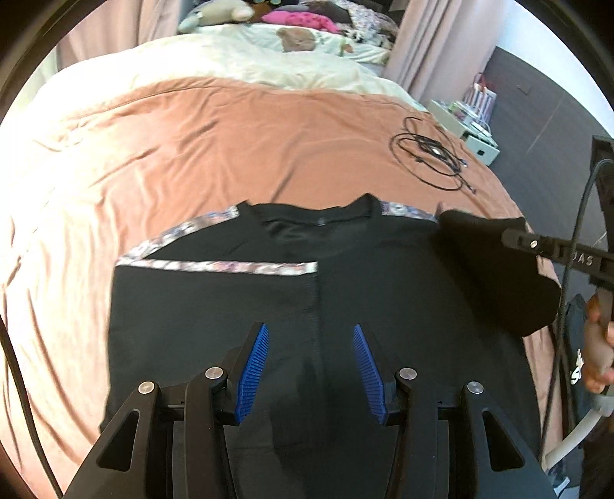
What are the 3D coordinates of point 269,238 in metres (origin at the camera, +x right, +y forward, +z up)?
(-0.046, 0.269, 0.031)

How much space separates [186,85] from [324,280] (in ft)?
1.767

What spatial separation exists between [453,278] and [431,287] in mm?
53

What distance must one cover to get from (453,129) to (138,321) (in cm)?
148.4

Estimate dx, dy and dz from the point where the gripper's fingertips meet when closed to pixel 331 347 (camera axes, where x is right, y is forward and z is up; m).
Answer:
(0.021, 0.086, -0.044)

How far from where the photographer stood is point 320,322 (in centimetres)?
22.7

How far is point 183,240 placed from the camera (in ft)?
0.815

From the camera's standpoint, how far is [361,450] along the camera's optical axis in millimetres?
168

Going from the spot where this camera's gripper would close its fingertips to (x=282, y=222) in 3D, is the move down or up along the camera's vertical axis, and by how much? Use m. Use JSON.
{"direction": "up", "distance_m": 0.087}

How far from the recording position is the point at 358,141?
1.422 ft

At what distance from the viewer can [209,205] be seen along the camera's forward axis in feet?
0.957

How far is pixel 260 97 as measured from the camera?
17.52 inches

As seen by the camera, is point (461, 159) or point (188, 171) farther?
point (461, 159)

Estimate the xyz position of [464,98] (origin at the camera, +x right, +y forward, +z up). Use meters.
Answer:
(1.000, 0.986, 1.077)

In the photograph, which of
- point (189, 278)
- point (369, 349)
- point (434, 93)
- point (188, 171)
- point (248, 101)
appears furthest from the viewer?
point (434, 93)

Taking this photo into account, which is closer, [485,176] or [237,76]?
[237,76]

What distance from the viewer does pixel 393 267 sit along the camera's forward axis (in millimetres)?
285

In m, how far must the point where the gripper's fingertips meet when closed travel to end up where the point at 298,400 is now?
0.104

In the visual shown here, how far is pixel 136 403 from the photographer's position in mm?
53

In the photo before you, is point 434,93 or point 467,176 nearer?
point 467,176

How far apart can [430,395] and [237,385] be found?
65mm

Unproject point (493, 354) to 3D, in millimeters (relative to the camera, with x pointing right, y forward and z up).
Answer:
(258, 238, -125)

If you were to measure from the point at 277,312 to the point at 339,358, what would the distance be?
0.243 ft

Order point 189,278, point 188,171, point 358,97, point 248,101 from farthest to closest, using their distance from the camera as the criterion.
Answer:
1. point 358,97
2. point 248,101
3. point 188,171
4. point 189,278

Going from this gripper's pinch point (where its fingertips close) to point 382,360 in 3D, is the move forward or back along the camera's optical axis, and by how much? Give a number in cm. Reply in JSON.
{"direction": "back", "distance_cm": 4.7}

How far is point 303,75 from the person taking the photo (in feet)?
1.735

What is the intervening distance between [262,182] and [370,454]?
0.365 metres
